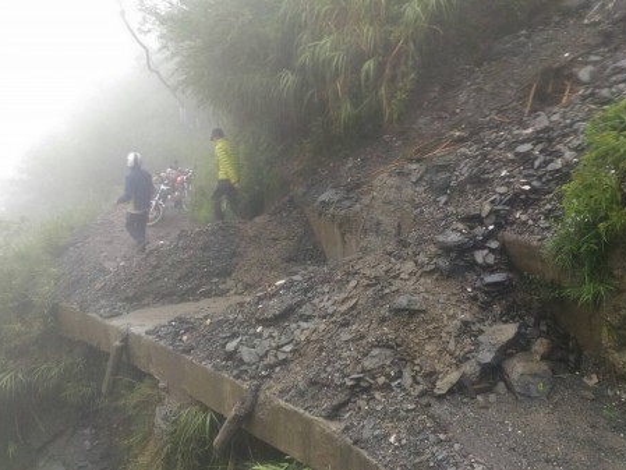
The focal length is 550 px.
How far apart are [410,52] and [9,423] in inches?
269

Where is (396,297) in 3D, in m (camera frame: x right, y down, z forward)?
(0.67, 0.50, 4.34)

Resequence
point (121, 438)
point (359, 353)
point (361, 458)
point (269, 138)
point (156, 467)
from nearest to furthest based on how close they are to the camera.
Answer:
point (361, 458), point (359, 353), point (156, 467), point (121, 438), point (269, 138)

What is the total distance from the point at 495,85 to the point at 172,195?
279 inches

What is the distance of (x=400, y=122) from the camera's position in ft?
21.2

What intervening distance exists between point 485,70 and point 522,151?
6.22ft

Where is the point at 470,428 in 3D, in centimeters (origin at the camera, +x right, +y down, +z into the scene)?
(98, 120, 336)

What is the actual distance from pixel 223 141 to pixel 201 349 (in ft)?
12.8

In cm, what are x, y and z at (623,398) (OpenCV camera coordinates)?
(200, 105, 347)

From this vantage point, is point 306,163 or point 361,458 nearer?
point 361,458

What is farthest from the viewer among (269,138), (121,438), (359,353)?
(269,138)

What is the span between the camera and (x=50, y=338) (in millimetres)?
7575

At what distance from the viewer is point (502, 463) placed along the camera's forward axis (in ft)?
10.1

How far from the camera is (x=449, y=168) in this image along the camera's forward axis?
5429mm

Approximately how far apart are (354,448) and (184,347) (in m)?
2.39

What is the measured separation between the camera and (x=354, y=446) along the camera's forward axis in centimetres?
343

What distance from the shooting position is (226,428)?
174 inches

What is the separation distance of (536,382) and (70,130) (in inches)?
774

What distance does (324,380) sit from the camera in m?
4.00

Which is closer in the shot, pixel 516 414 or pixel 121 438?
pixel 516 414

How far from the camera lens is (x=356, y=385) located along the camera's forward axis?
3863mm

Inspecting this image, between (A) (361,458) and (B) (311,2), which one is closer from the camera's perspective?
(A) (361,458)

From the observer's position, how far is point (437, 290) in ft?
14.0
